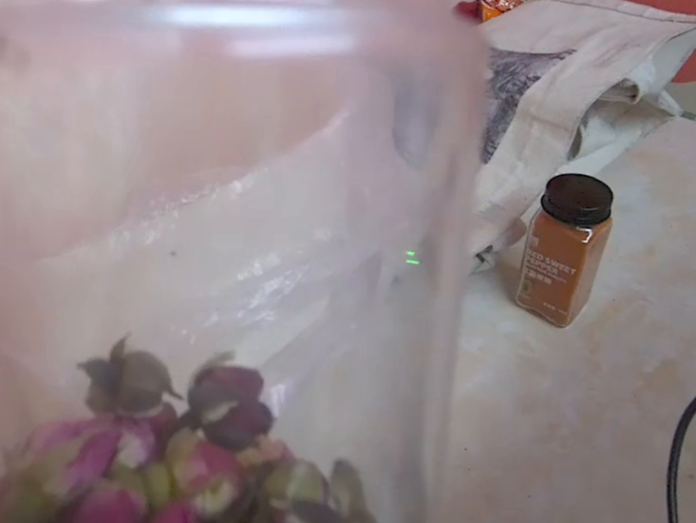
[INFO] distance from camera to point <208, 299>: 7.7 centimetres
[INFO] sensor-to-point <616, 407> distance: 51.7 centimetres
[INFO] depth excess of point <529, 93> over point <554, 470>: 13.1 centimetres
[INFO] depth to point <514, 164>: 60.6 centimetres
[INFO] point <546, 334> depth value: 56.1 centimetres
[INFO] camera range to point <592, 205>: 50.8 centimetres
